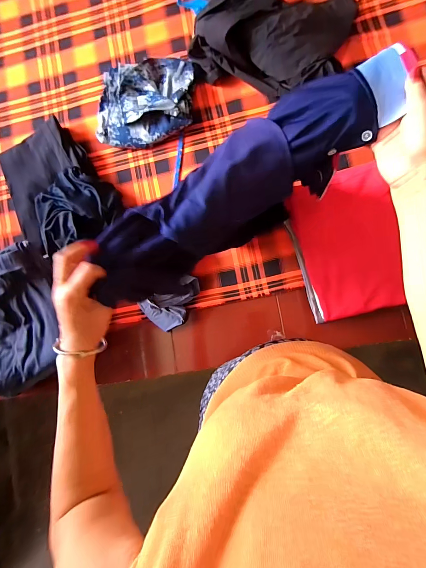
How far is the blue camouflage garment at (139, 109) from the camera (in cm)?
82.3
